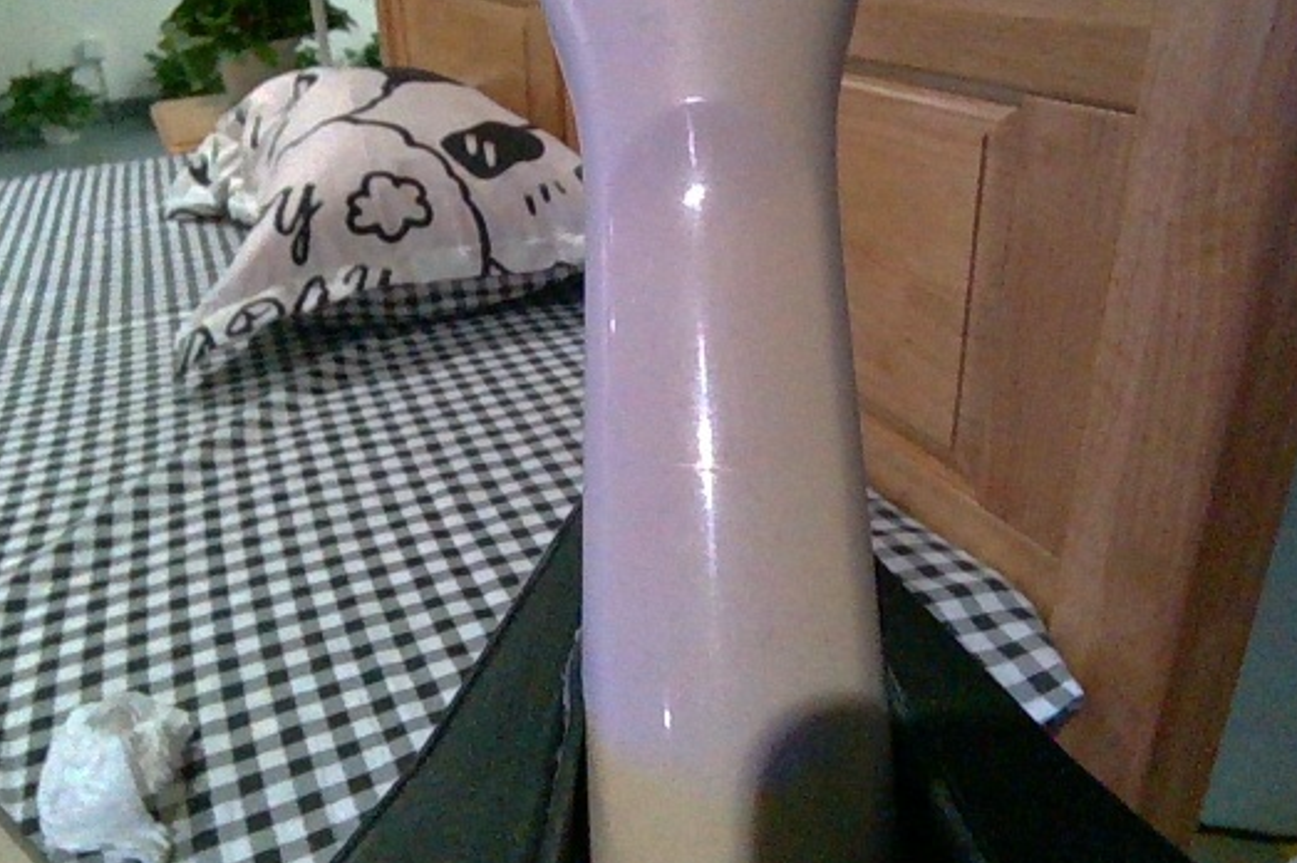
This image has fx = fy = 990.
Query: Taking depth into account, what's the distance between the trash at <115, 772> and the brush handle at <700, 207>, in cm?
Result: 43.4
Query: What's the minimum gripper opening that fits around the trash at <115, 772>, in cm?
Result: 5.8
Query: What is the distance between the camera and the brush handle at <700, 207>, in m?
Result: 0.084
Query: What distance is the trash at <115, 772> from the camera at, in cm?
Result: 40.5
